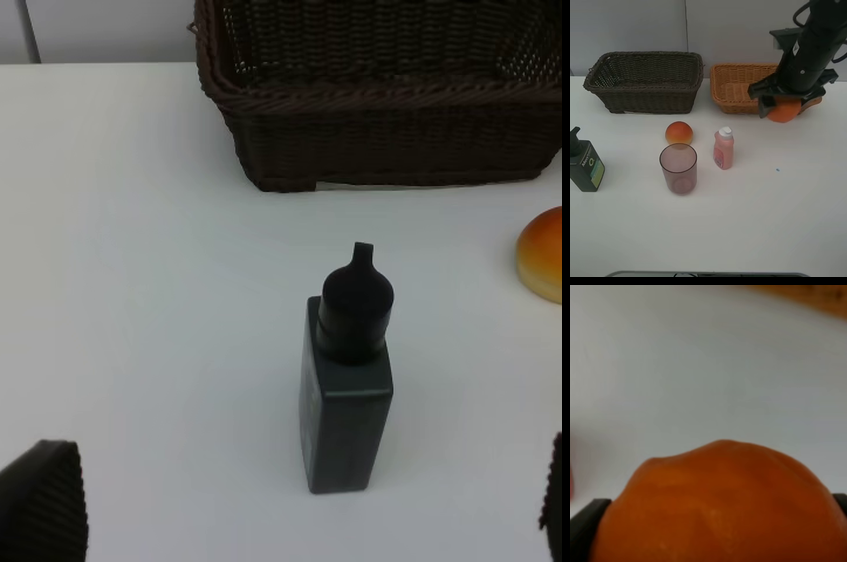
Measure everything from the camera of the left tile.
Query: In this wrist-cam shot, is the bottle located at 348,388 on the left or the right side of the fingers?
Result: right
Query: Is the gripper going to be short of the bottle located at 348,388 even after moving 9.6 cm in the direction it points? Reply YES or NO.
Result: YES
